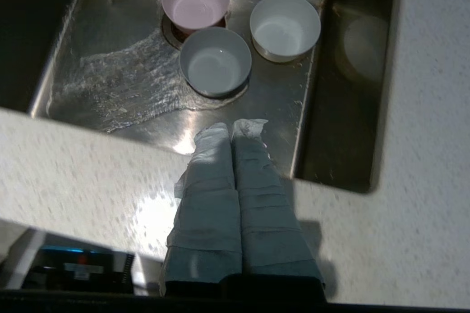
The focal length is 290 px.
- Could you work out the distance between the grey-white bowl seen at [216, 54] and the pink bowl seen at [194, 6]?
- 110 mm
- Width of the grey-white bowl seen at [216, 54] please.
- 119 mm
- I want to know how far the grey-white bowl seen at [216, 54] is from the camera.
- 521 mm
